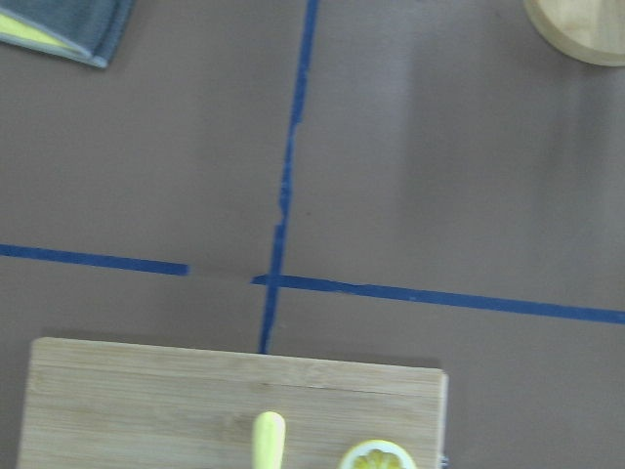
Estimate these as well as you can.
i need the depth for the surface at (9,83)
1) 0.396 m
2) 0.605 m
1) 0.396 m
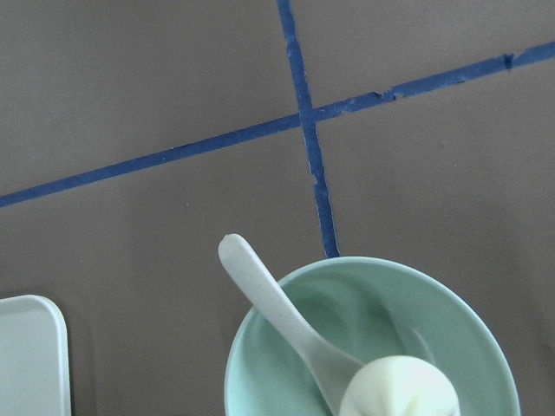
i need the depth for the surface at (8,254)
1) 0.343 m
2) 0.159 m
1) 0.343 m
